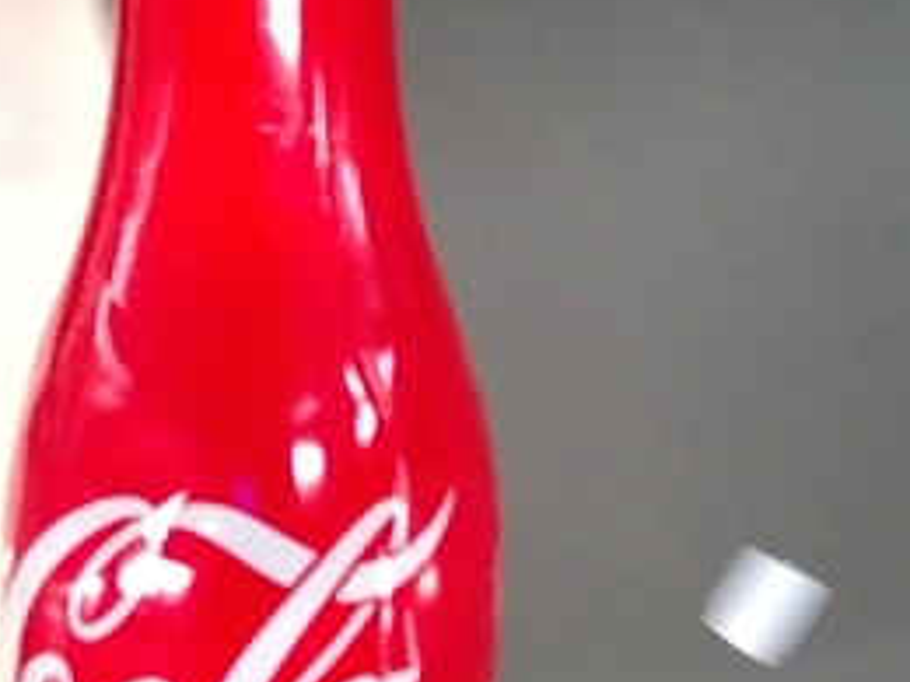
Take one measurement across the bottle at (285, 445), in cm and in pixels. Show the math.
Physical size ≈ 4.3 cm
Edges: (22, 445), (488, 445)
Size in the image = 488 - 22 = 466 px
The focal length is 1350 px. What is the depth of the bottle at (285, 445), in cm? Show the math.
Distance = focal length × physical size / size in the image = 1350 × 4.3 / 466 = 12.5 cm
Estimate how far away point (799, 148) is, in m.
0.367
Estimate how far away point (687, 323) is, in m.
0.381
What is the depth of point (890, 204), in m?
0.370
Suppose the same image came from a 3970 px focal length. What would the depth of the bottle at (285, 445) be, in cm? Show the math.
Distance = focal length × physical size / size in the image = 3970 × 4.3 / 466 = 36.6 cm
